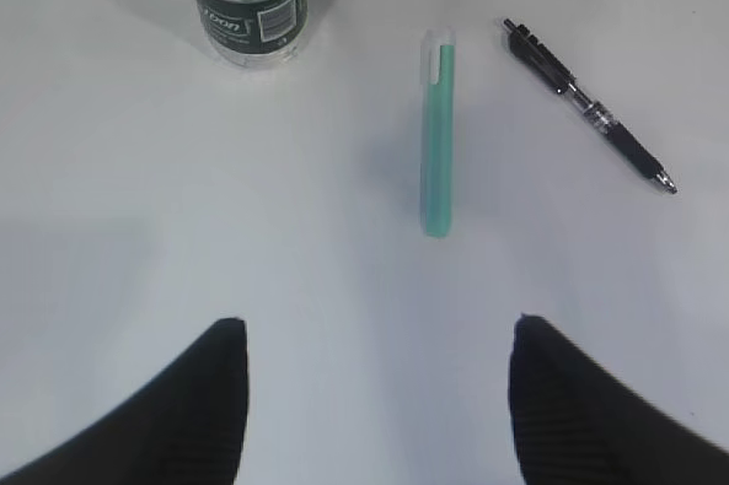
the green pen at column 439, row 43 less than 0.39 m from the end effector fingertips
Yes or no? Yes
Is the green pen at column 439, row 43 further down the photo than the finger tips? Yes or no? No
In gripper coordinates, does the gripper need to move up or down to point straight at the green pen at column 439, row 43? Up
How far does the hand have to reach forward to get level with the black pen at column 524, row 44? Roughly 28.5 cm
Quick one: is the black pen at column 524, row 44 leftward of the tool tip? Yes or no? No
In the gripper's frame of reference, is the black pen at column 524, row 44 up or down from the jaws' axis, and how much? Up 2.9 cm
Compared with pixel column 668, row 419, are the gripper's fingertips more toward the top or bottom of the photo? Top
